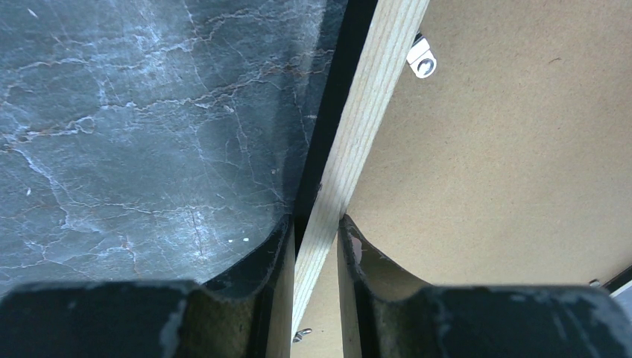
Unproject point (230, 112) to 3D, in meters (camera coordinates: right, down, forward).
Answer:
(-0.032, -0.023, 0.112)

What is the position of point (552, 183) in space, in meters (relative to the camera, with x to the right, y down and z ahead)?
(0.126, 0.002, 0.174)

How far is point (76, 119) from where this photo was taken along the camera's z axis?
0.333 feet

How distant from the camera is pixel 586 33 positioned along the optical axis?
0.117 metres

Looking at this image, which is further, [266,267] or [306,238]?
[306,238]

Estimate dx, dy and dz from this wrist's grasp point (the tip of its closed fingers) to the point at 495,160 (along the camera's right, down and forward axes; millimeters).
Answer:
(84, -28, 2)

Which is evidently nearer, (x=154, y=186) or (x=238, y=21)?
(x=238, y=21)

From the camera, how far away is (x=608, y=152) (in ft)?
0.545

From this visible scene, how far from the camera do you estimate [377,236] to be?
171 millimetres

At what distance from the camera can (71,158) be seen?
0.110m

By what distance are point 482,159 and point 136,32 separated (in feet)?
0.472

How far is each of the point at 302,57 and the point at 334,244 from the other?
99mm

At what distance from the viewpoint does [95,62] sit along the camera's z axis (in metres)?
0.092

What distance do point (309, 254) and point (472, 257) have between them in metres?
0.122

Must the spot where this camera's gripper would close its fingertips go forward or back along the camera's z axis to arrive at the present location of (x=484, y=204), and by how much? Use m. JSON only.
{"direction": "forward", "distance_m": 0.023}

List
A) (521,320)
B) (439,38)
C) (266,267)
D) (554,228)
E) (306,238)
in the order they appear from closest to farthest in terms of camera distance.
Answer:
(521,320), (266,267), (439,38), (306,238), (554,228)

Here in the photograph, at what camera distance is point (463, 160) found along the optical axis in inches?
5.79

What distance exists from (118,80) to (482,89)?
126mm

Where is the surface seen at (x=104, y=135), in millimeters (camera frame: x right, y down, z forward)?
(-73, -15, 107)

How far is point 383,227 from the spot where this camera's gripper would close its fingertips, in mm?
39

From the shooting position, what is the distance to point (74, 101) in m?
0.098

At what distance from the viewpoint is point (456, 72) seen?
0.380 ft

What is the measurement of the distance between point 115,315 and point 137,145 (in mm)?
95

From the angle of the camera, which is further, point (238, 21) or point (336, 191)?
point (336, 191)

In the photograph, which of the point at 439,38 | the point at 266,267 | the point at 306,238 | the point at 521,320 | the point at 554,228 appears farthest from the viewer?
the point at 554,228

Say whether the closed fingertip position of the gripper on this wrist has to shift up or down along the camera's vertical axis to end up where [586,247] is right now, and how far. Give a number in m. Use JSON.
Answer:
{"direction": "down", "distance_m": 0.031}

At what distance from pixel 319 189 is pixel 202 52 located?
0.061 meters
